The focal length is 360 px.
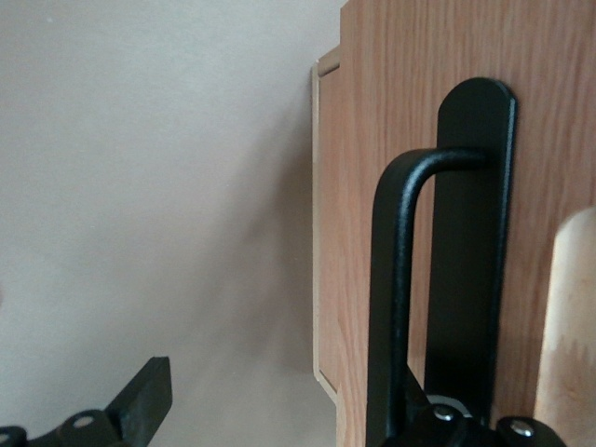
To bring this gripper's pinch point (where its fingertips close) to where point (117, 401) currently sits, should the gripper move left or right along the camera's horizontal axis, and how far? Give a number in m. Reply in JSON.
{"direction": "left", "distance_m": 0.046}

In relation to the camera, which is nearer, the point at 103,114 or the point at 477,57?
the point at 477,57

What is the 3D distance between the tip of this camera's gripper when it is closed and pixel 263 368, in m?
0.245

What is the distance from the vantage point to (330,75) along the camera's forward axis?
0.324 m

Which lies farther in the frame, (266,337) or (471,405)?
(266,337)

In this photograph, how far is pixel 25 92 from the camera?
275 mm

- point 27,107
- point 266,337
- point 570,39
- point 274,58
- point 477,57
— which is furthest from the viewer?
point 266,337

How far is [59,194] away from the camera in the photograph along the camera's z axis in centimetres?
29.4

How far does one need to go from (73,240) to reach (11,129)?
95 mm

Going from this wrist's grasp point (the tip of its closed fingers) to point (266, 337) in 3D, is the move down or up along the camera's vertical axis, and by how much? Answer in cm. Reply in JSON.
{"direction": "down", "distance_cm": 6.3}

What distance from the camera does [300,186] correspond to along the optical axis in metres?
0.366

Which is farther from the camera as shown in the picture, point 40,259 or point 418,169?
point 40,259

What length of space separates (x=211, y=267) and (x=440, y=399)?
254 mm

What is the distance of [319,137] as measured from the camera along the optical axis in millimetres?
353

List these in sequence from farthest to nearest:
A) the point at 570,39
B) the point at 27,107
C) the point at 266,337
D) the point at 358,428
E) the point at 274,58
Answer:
the point at 266,337 → the point at 274,58 → the point at 27,107 → the point at 358,428 → the point at 570,39

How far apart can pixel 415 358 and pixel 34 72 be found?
330mm

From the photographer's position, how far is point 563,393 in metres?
0.105

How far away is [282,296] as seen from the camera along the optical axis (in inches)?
14.97

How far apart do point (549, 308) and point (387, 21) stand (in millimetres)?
140

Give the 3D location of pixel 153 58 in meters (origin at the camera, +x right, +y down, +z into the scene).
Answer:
(-0.124, -0.143, 0.301)

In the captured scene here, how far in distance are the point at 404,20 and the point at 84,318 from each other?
332 millimetres

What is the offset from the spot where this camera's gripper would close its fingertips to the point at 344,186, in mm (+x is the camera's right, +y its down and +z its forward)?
(37, -77, 45)

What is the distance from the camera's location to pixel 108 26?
28.6 cm

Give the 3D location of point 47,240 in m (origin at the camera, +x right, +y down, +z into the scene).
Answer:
(-0.209, 0.010, 0.297)

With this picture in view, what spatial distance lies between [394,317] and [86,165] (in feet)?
0.953

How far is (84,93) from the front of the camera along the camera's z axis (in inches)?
11.34

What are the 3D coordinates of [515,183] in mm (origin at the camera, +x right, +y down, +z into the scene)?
(68, -14, 113)
